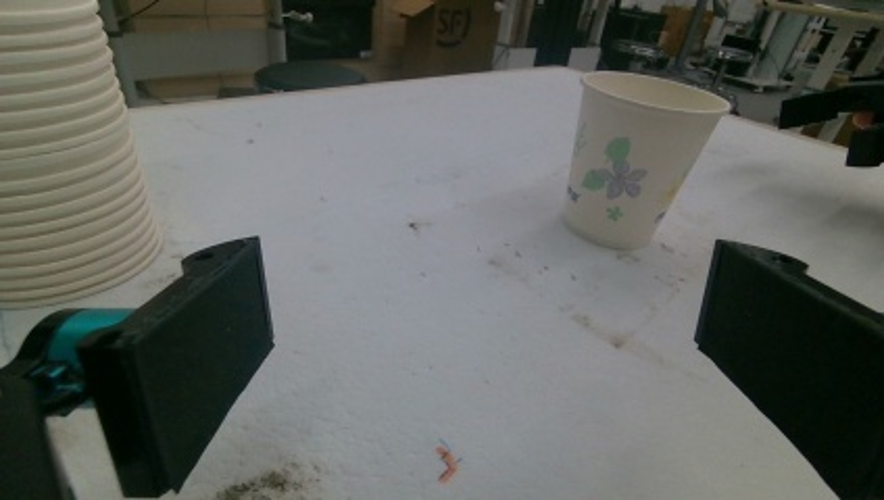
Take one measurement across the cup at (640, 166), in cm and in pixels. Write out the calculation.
Real size ≈ 9.9 cm
Endpoints: (624, 248), (658, 80)
Size in the image = √((658 − 624)² + (248 − 80)²) = 171 px
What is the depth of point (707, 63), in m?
3.859
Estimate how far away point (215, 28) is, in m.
1.699
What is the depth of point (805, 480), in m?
0.146
